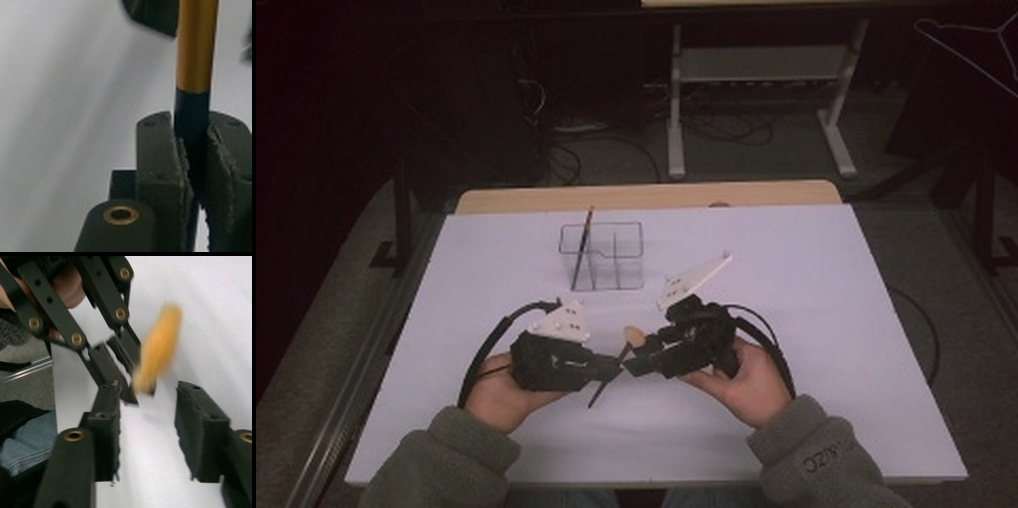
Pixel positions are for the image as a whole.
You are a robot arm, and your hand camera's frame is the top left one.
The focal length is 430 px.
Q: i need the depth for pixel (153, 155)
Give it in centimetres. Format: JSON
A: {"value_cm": 8.9}
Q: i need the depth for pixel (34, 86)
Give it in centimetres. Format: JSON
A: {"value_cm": 23.6}
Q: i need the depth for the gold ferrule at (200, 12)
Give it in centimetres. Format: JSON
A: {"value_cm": 8.6}
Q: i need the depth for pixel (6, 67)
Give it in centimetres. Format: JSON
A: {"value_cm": 24.2}
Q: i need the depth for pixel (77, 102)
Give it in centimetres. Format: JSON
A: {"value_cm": 23.1}
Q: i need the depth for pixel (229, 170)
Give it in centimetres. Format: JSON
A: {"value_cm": 8.3}
